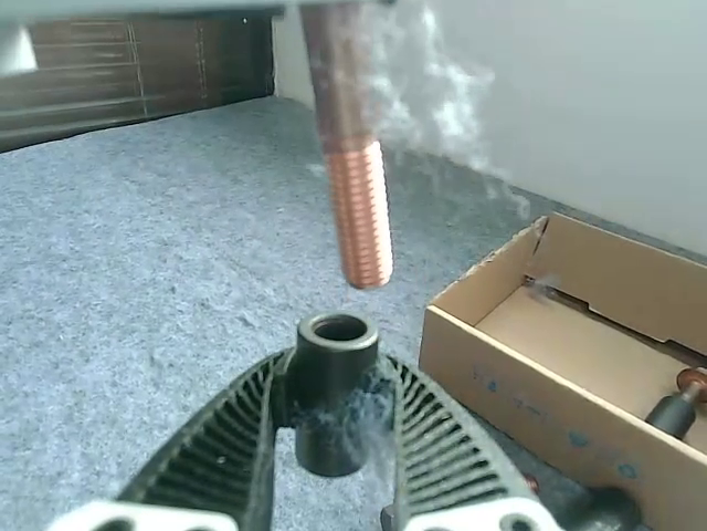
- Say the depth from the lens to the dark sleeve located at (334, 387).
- ~4.2 in
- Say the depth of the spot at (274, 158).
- ~21.9 in
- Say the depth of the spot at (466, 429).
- ~3.7 in
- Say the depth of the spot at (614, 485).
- ~8.7 in
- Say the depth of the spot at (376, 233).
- ~3.7 in
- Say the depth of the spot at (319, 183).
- ~19.9 in
